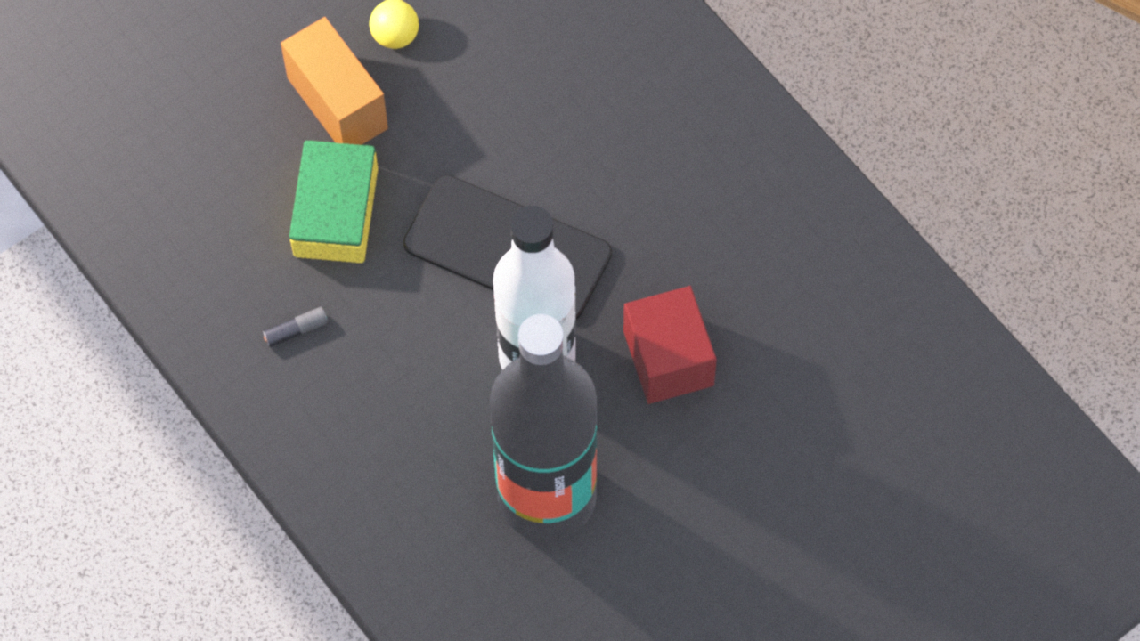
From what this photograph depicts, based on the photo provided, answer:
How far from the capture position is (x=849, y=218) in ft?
7.607

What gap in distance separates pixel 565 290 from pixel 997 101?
3.903 feet

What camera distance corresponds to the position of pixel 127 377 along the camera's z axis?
3.068 m

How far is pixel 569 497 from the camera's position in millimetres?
2133

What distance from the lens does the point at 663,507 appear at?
2217 millimetres

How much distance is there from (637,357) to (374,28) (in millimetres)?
363

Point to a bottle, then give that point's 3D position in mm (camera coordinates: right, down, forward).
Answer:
(533, 283), at (-27, -27, 2108)

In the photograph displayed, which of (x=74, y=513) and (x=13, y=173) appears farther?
(x=74, y=513)

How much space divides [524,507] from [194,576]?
2.968ft

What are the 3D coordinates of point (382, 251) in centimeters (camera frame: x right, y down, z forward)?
(-15.0, -5.5, 230.9)

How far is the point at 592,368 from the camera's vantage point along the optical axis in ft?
7.434

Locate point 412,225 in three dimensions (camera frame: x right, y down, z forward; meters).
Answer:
(-0.126, -0.076, 2.309)

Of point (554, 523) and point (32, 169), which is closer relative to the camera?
point (554, 523)

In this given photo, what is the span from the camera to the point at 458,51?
2385 mm

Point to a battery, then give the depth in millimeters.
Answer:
[295, 327], 2267 millimeters

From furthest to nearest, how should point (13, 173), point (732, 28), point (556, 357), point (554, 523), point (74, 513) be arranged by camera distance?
point (732, 28), point (74, 513), point (13, 173), point (554, 523), point (556, 357)

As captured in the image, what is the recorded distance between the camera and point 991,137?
3.180m

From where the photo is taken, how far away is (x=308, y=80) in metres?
2.309

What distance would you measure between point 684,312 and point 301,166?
13.09 inches
